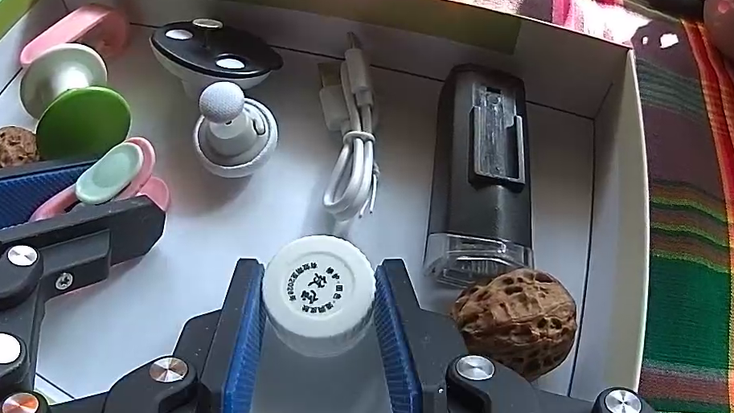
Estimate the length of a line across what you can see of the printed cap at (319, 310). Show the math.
Actual span ≈ 2.9 cm
Edge pixels: (319, 235), (319, 355)
Span in pixels = 355 − 235 = 120 px
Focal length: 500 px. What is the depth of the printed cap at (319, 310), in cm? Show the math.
Distance from the camera = focal length × actual span / span in pixels = 500 × 2.9 / 120 = 12.1 cm
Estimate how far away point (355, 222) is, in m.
0.142
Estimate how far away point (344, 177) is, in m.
0.146
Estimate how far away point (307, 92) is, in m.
0.172
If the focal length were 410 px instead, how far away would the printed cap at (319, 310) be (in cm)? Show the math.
Distance from the camera = focal length × actual span / span in pixels = 410 × 2.9 / 120 = 9.9 cm
